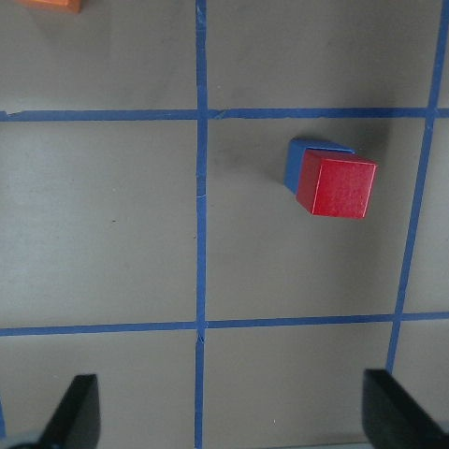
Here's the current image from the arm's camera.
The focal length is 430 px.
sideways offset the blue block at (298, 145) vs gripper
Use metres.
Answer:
Roughly 0.087 metres right.
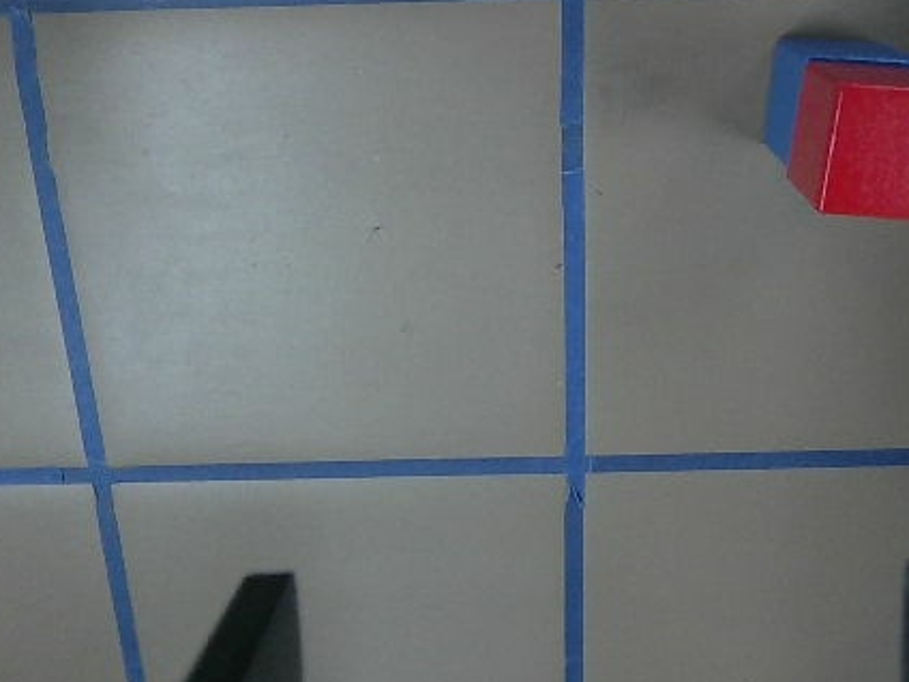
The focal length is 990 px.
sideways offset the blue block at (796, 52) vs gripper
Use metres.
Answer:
Roughly 0.101 metres right.
